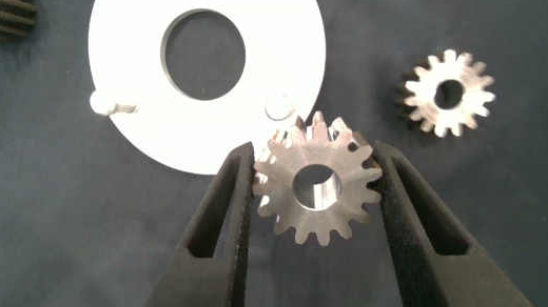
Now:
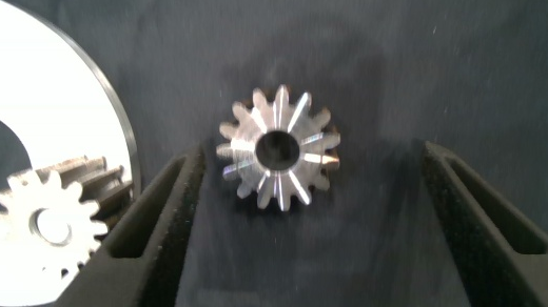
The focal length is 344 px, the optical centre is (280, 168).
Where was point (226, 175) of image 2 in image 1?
[410, 102]
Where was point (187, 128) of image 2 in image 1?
[366, 70]
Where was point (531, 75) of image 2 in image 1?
out of view
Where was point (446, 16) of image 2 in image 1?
out of view
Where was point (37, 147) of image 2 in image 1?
[256, 53]
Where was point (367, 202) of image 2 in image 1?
[475, 156]
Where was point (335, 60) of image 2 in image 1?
[488, 51]
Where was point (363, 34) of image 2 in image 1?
[512, 38]
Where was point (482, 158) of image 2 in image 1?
out of view
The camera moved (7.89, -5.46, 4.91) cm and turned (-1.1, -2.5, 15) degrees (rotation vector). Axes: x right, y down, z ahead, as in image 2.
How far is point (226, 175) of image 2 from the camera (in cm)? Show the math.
Same point in image 1: (410, 102)
Lens distortion: small
Corrected for the turn = (410, 102) rotated by (1.1, 2.5, -15) degrees = (405, 60)
Shift in x = 405 - 226 = 179 px
Pixels from centre = 405 - 280 = 125 px
Depth = (focal length * move right - pixels from centre * move ahead) / shift = (344 * 7.89 - 125 * 4.91) / 179 = (2714.16 - 613.75) / 179 = 2100.41 / 179 = 11.7 cm
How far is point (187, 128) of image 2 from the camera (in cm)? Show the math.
Same point in image 1: (366, 70)
Lens distortion: small
Corrected for the turn = (366, 70) rotated by (1.1, 2.5, -15) degrees = (353, 41)
Shift in x = 353 - 187 = 166 px
Pixels from centre = 353 - 280 = 73 px
Depth = (focal length * move right - pixels from centre * move ahead) / shift = (344 * 7.89 - 73 * 4.91) / 166 = (2714.16 - 358.43) / 166 = 2355.73 / 166 = 14.2 cm
